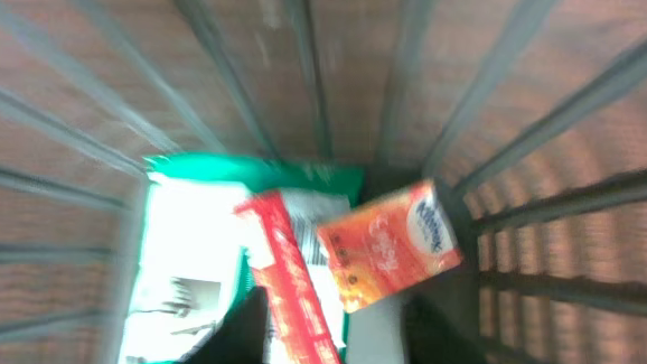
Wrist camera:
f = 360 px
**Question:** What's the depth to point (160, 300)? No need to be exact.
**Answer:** Approximately 9 inches.

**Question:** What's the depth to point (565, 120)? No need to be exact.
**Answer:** Approximately 5 inches.

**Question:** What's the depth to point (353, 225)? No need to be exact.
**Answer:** Approximately 8 inches.

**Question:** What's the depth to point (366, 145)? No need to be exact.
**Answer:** Approximately 8 inches.

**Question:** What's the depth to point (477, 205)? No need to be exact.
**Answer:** Approximately 8 inches.

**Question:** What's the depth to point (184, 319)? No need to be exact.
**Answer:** Approximately 9 inches.

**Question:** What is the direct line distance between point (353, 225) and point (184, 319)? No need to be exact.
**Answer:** Approximately 5 inches.

